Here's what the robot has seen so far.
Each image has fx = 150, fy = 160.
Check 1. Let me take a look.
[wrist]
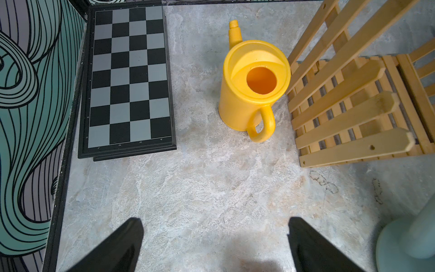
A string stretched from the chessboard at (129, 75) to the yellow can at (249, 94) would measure 9 in.
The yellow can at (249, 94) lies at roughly 8 in from the camera.
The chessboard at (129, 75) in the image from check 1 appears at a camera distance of 12 in.
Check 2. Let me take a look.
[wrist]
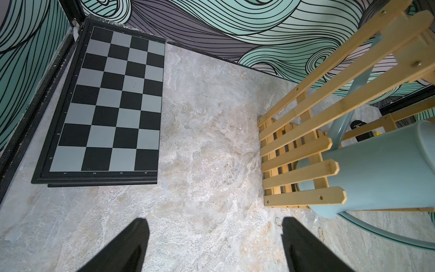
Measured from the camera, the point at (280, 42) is 18 in away.
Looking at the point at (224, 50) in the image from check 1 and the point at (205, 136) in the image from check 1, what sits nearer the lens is the point at (205, 136) in the image from check 1.
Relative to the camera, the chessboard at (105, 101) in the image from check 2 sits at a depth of 11 in.
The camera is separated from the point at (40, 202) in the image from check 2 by 9 in.
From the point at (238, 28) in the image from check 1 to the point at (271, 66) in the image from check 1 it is 4 in.
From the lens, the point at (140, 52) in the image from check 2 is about 13 in away.
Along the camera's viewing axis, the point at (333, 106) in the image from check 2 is 9 in out.
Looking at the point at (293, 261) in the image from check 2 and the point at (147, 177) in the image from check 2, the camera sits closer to the point at (293, 261) in the image from check 2.
